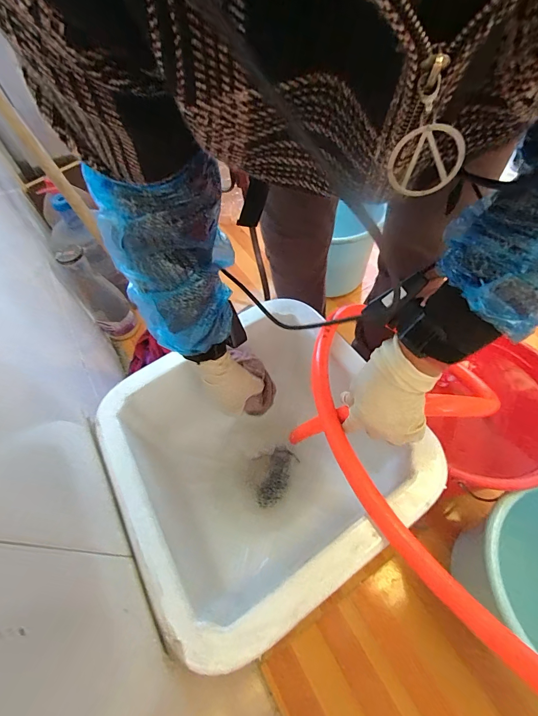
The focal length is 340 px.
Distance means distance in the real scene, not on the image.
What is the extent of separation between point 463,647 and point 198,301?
0.775 m

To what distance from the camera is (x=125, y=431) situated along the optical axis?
49.1 centimetres

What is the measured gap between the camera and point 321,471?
646 mm

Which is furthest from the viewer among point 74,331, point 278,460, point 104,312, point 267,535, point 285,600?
point 104,312

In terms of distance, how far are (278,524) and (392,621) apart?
31.5 cm

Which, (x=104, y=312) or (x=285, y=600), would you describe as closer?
(x=285, y=600)

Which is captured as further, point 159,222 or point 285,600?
point 285,600

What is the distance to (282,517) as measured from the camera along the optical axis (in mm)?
600

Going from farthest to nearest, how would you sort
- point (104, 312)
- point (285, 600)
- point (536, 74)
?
point (104, 312) > point (285, 600) > point (536, 74)

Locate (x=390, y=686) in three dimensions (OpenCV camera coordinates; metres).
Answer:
(0.214, 0.574, 0.630)

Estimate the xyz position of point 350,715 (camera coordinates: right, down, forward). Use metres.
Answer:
(0.138, 0.607, 0.614)

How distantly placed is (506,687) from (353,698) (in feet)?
0.872

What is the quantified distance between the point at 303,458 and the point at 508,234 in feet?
1.636

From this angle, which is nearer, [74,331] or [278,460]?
[278,460]

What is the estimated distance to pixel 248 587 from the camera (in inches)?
20.59

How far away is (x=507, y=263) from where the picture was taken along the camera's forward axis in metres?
0.263

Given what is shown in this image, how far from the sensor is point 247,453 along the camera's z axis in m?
0.673

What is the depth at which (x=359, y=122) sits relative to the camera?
0.185 metres

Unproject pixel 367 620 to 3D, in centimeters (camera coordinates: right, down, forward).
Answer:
(18.6, 49.3, 67.0)

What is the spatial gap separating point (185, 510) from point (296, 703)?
0.395m

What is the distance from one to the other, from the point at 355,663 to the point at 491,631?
453mm

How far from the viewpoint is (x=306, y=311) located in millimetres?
567

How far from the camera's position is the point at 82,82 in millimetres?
180
